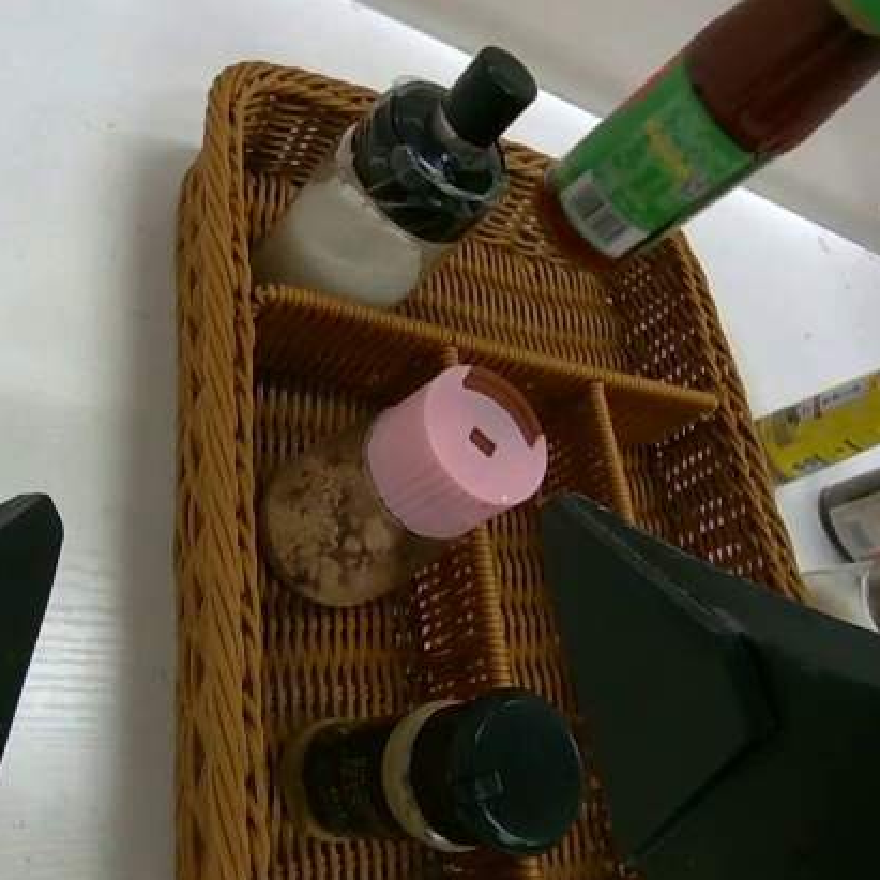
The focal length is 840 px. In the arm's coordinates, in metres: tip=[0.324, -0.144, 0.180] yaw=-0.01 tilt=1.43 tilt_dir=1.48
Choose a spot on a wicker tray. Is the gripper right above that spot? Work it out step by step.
Wicker tray: at (215, 540)
Spot straight below the gripper: (61, 694)
Offset right in the image ≈ 0.027 m
Offset up in the image ≈ 0.037 m
Image right, in the arm's axes = (cos(yaw), sin(yaw)) = (cos(-0.01), sin(-0.01)) = (1.000, -0.010)
Image up, in the arm's axes = (-sin(yaw), cos(yaw)) = (0.010, 1.000)
Move = offset right × image right + offset up × image up = 0.027 × (1.000, -0.010) + 0.037 × (0.010, 1.000) = (0.027, 0.037) m
New position = tip + move = (0.324, -0.144) + (0.027, 0.037) = (0.351, -0.107) m
Length of the move = √(0.027² + 0.037²) = 0.046 m
Lined up (within 0.02 m)? 0.046 ≥ 0.02, so no
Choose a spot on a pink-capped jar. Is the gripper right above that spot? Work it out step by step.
Pink-capped jar: at (450, 452)
Spot straight below the gripper: (61, 694)
Offset right in the image ≈ 0.075 m
Offset up in the image ≈ 0.054 m
Image right, in the arm's axes = (cos(yaw), sin(yaw)) = (cos(-0.01), sin(-0.01)) = (1.000, -0.010)
Image up, in the arm's axes = (-sin(yaw), cos(yaw)) = (0.010, 1.000)
Move = offset right × image right + offset up × image up = 0.075 × (1.000, -0.010) + 0.054 × (0.010, 1.000) = (0.076, 0.053) m
New position = tip + move = (0.324, -0.144) + (0.076, 0.053) = (0.400, -0.091) m
Length of the move = √(0.076² + 0.053²) = 0.093 m
Lined up (within 0.02 m)? 0.093 ≥ 0.02, so no
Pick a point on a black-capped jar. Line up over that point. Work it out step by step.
Black-capped jar: at (489, 769)
Spot straight below the gripper: (61, 694)
Offset right in the image ≈ 0.081 m
Offset up in the image ≈ -0.032 m
Image right, in the arm's axes = (cos(yaw), sin(yaw)) = (cos(-0.01), sin(-0.01)) = (1.000, -0.010)
Image up, in the arm's axes = (-sin(yaw), cos(yaw)) = (0.010, 1.000)
Move = offset right × image right + offset up × image up = 0.081 × (1.000, -0.010) + (-0.032) × (0.010, 1.000) = (0.081, -0.033) m
New position = tip + move = (0.324, -0.144) + (0.081, -0.033) = (0.405, -0.177) m
Length of the move = √(0.081² + (-0.033)²) = 0.087 m
Lined up already (within 0.02 m)? 0.087 ≥ 0.02, so no
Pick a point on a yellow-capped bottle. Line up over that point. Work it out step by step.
Yellow-capped bottle: at (724, 88)
Spot straight below the gripper: (61, 694)
Offset right in the image ≈ 0.148 m
Offset up in the image ≈ 0.177 m
Image right, in the arm's axes = (cos(yaw), sin(yaw)) = (cos(-0.01), sin(-0.01)) = (1.000, -0.010)
Image up, in the arm's axes = (-sin(yaw), cos(yaw)) = (0.010, 1.000)
Move = offset right × image right + offset up × image up = 0.148 × (1.000, -0.010) + 0.177 × (0.010, 1.000) = (0.150, 0.176) m
New position = tip + move = (0.324, -0.144) + (0.150, 0.176) = (0.474, 0.032) m
Length of the move = √(0.150² + 0.176²) = 0.231 m
Lined up already (within 0.02 m)? 0.231 ≥ 0.02, so no
